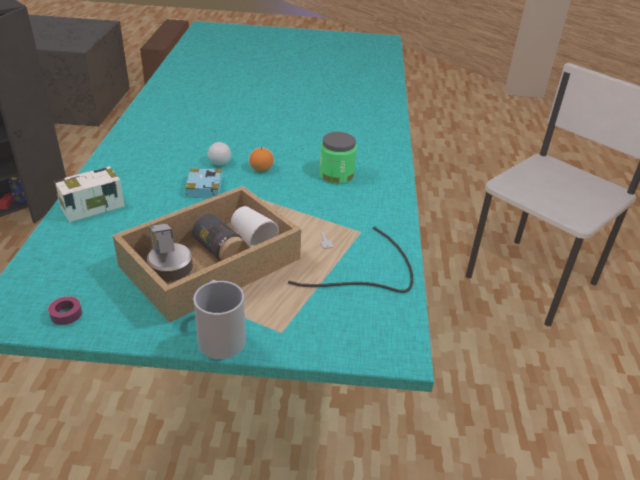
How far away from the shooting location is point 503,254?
2783 mm

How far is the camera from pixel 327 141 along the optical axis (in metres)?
1.46

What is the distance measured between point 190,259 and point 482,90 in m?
3.55

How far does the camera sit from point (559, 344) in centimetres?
234.5

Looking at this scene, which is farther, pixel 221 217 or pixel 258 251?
pixel 221 217

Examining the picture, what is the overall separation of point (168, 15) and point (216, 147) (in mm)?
4255

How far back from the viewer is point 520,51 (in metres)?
4.04

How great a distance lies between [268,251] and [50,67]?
2.78m

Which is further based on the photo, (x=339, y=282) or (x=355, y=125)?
(x=355, y=125)

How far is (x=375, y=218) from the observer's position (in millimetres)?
1390

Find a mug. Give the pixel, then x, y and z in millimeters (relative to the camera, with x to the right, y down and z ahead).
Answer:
(220,327), at (-160, 141, 991)

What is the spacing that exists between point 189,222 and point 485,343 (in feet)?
4.77

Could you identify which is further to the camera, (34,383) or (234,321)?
(34,383)

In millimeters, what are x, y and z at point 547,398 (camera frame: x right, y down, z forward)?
(788, 549, 2134)

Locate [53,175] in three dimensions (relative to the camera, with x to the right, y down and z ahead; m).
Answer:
(-1.236, -0.299, 2.858)

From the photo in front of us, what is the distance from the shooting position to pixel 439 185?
10.619 ft

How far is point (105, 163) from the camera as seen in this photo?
5.012 ft

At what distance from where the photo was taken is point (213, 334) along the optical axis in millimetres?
1000

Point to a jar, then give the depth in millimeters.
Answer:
[217,237], 1204 millimeters
